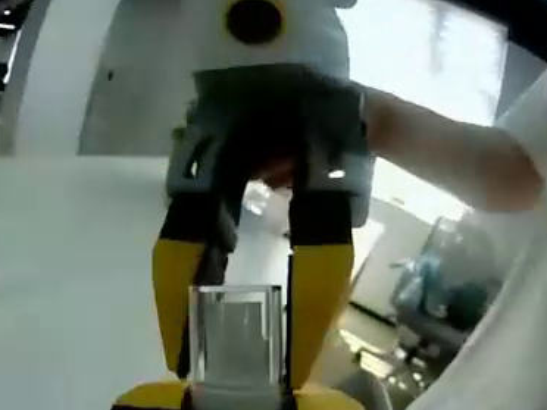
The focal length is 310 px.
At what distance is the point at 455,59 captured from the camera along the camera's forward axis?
1884 millimetres

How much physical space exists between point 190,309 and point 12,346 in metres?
0.327

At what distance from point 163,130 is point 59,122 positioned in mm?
1013

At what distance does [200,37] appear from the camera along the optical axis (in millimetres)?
118

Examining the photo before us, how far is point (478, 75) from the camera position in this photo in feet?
5.984

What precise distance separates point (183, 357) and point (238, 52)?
121 mm

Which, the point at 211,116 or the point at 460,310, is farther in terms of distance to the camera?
the point at 460,310

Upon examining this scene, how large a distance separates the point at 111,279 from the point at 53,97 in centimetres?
251.1

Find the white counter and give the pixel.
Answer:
(37, 343)

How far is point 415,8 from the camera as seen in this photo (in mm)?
1947

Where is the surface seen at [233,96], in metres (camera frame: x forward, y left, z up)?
(0.146, 0.019, 0.054)

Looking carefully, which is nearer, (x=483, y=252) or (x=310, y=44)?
(x=310, y=44)

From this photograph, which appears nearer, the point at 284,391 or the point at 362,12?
the point at 284,391

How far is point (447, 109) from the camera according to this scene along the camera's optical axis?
6.393ft

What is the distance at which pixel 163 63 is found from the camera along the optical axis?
9.070 feet

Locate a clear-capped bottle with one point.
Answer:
[233, 343]

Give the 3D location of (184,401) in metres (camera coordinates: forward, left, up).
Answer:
(0.078, 0.026, -0.060)

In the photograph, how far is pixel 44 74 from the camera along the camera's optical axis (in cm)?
189.3

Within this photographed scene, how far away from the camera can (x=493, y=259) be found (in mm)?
1653
